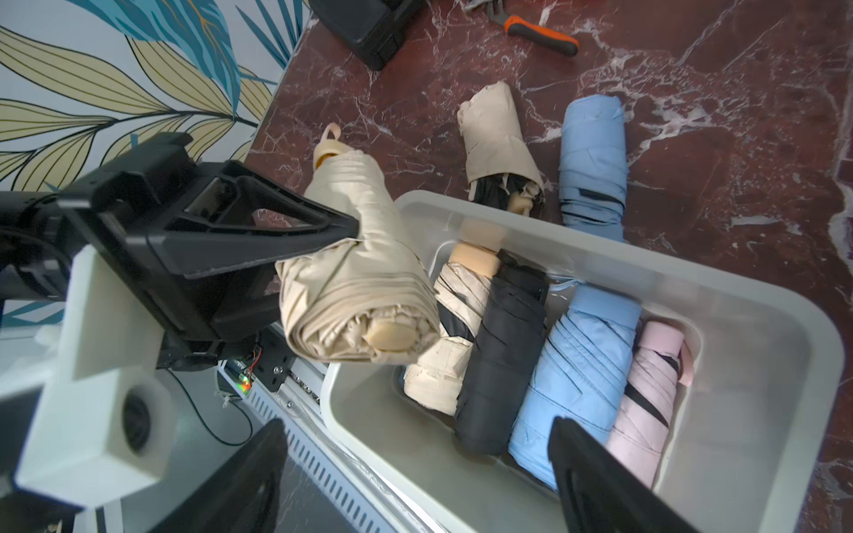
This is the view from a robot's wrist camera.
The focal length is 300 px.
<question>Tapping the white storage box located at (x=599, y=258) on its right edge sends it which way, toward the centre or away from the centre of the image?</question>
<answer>Toward the centre</answer>
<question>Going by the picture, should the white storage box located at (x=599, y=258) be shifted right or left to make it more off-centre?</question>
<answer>Right</answer>
